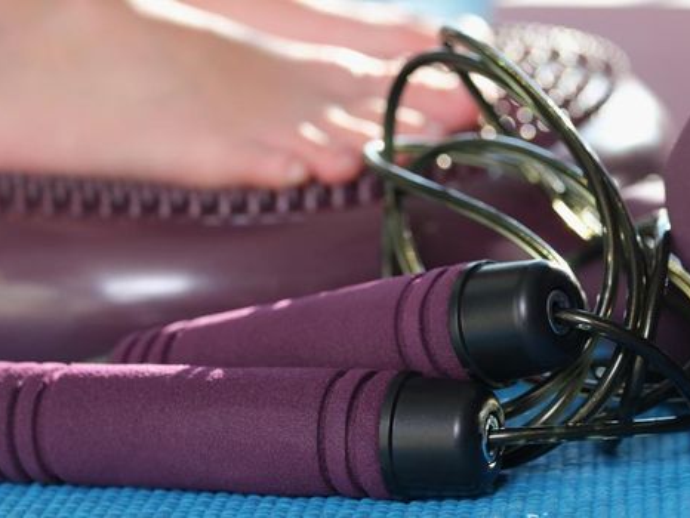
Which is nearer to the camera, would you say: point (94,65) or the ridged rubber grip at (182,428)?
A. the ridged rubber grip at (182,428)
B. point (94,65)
A.
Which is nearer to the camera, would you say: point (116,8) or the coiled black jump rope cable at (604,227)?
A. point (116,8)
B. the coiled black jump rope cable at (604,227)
B.
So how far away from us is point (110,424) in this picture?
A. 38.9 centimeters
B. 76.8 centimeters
B.
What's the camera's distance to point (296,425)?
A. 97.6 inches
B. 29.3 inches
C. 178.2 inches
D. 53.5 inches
B.
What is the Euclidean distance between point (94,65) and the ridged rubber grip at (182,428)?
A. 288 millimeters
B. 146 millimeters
A.
